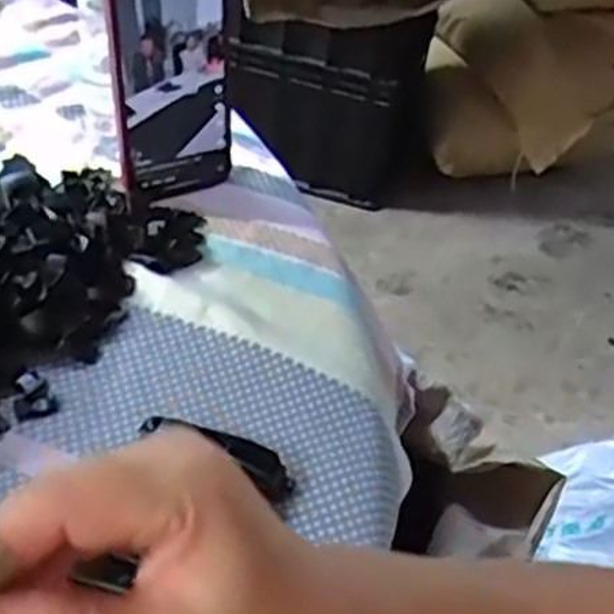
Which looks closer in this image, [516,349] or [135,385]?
[135,385]

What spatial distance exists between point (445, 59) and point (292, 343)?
2073 millimetres

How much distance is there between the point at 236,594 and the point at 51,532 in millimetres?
51

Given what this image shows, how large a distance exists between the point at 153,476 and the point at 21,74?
528 millimetres

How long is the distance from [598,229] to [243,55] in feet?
3.047

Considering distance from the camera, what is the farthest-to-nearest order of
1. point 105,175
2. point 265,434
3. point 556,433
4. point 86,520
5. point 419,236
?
point 419,236 > point 556,433 > point 105,175 > point 265,434 > point 86,520

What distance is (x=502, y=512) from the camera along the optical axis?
0.755 metres

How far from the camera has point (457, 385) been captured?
5.199 ft

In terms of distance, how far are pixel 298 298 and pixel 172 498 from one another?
0.961ft

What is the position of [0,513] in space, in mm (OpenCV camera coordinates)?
(-76, 51, 216)

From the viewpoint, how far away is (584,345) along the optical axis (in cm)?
170.3

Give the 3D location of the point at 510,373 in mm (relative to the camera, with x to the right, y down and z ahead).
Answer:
(374, 121, 1578)

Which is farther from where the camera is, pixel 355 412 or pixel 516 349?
pixel 516 349

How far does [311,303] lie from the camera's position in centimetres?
50.5

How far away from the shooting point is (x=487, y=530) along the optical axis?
0.747m

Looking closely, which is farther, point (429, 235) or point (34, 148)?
point (429, 235)

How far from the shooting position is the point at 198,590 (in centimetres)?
22.3

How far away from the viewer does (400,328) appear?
167.4 cm

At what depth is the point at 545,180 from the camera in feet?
6.912

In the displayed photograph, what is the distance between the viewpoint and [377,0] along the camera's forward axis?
1.622 meters

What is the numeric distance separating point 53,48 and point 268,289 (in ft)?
1.071

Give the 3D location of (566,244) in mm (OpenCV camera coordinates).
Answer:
(613, -146, 2036)

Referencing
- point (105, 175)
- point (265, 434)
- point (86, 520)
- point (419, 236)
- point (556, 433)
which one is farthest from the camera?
point (419, 236)
